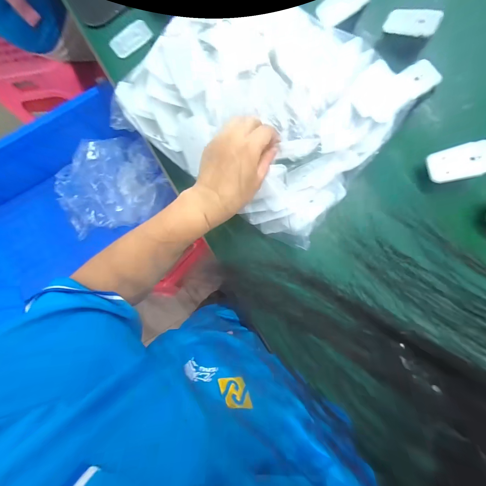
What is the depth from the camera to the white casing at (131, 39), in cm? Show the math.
Edges: (113, 52), (148, 26)
Real size across the line of sight ≈ 7.4 cm
Size in the image = √((148 − 113)² + (52 − 26)²) = 44 px
Focal length ≈ 230 px
Distance = focal length × real size ÷ size in the image = 230 × 7.4 ÷ 44 = 38.7 cm
